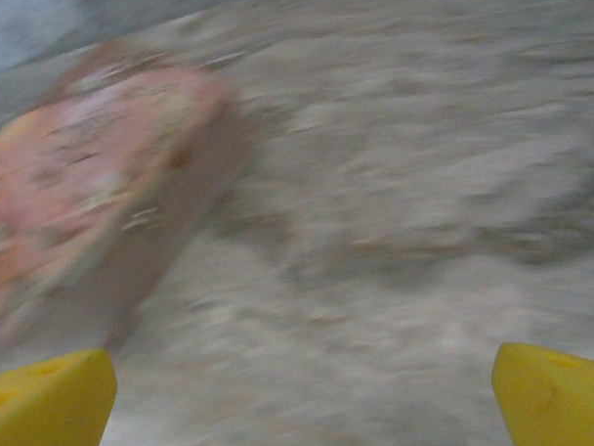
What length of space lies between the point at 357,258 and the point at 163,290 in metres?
0.165

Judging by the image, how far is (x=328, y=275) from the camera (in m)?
0.293

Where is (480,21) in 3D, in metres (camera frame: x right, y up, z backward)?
(0.183, 0.202, -0.375)

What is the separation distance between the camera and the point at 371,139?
34.2cm

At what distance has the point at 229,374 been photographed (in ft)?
0.911

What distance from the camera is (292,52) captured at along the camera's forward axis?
42.2cm

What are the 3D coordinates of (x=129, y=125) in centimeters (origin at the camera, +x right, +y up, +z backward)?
(-13.2, 7.6, -29.9)

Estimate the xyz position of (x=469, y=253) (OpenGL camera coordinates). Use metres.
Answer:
(0.125, -0.022, -0.274)

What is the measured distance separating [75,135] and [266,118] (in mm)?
171

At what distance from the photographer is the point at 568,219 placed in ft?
0.877

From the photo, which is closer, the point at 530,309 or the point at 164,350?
the point at 530,309

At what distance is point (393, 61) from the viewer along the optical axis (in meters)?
0.379

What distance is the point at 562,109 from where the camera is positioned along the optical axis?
30.9 cm

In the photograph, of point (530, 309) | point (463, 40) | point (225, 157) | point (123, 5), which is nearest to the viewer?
point (530, 309)

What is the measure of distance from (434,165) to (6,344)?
1.083 ft

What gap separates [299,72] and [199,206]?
7.27 inches

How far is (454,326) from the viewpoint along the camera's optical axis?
0.255 m

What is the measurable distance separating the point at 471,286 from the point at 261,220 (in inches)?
6.80

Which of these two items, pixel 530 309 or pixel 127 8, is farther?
pixel 127 8

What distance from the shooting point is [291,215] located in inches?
12.84

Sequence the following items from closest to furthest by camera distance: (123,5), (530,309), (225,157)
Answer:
(530,309) → (225,157) → (123,5)

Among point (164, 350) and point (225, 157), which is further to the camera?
point (225, 157)

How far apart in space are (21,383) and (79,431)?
0.017 meters
